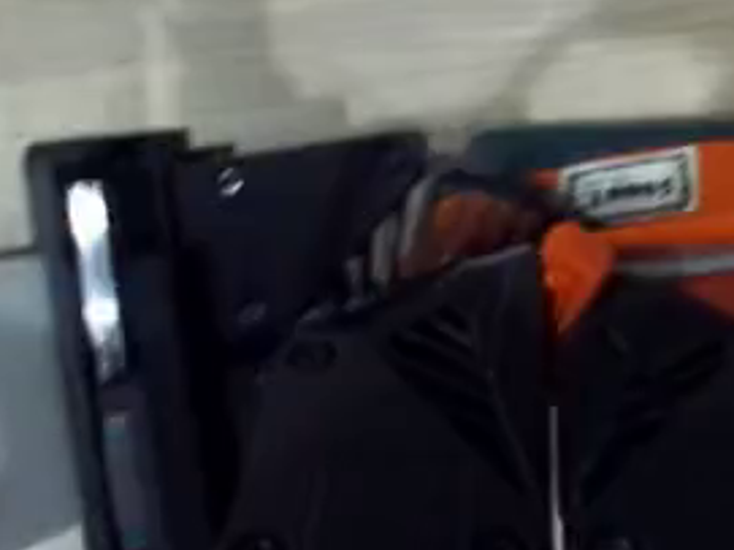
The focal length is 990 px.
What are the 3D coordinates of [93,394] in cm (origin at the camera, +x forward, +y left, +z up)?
(21.4, 5.4, -2.4)

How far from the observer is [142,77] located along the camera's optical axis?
34.7cm

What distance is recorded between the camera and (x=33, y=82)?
0.361m

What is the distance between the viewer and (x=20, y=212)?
36.9 cm

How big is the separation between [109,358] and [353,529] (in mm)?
107

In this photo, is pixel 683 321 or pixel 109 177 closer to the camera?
pixel 683 321

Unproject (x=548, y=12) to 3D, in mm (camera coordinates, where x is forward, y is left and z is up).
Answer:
(298, -56, 81)

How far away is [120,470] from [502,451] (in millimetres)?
111

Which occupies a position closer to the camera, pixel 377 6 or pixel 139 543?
pixel 139 543

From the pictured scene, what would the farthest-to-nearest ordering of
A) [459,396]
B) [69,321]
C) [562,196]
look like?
[562,196], [69,321], [459,396]

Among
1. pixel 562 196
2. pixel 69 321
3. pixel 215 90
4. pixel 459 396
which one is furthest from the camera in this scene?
pixel 215 90

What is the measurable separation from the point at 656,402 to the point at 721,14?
18.7 cm

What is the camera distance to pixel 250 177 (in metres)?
0.216

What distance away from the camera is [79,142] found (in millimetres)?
212

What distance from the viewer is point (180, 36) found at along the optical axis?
0.341m

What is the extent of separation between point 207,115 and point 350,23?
0.058 meters

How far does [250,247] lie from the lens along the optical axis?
218mm

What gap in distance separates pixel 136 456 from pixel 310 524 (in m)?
0.102

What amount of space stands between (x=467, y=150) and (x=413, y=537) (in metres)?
0.198

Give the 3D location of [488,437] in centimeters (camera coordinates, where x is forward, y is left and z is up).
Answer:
(13.2, -1.6, -2.2)

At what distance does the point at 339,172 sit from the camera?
215mm

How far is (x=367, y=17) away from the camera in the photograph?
318 mm

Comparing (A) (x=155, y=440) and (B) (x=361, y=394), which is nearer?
(B) (x=361, y=394)
